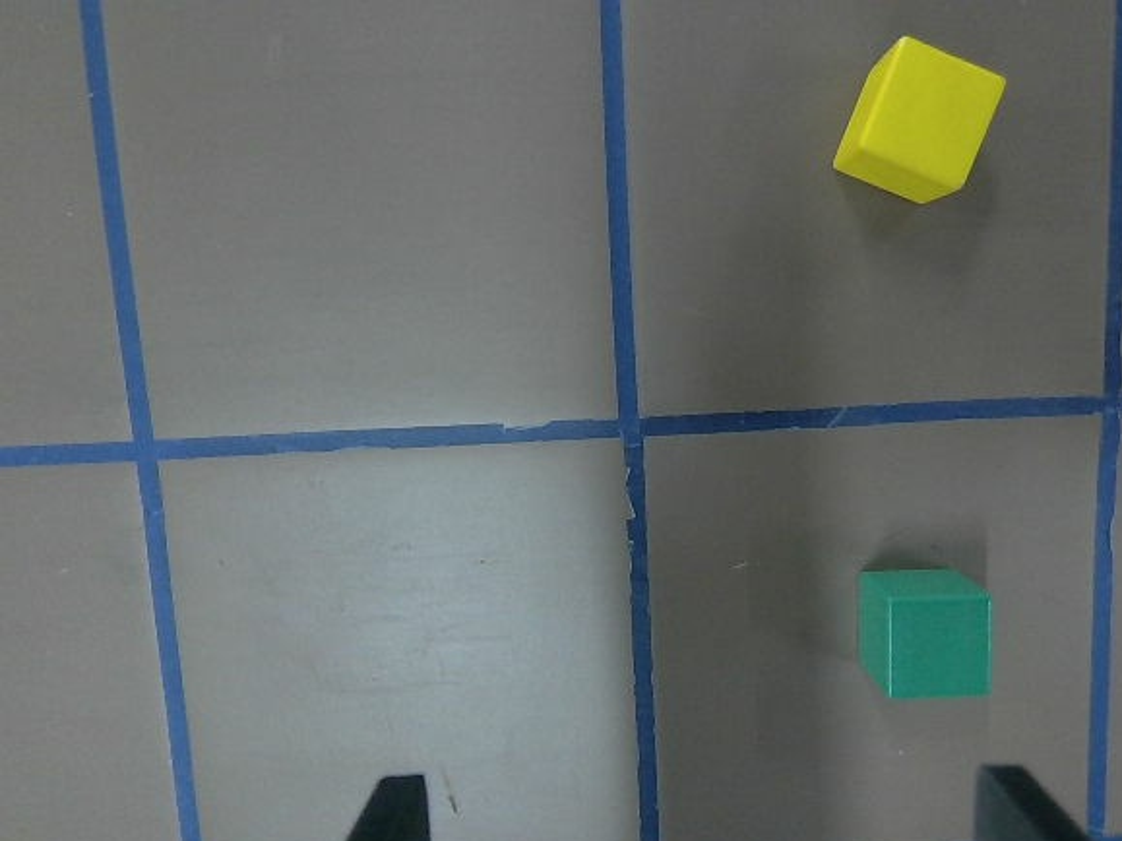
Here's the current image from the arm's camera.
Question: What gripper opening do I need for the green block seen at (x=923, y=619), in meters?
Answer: 0.061 meters

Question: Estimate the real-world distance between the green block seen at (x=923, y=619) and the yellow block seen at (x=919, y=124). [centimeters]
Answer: 21.8 centimeters

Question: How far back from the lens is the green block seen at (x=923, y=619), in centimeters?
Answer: 41.3 centimeters

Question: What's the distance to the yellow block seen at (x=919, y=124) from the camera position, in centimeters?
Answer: 38.4 centimeters

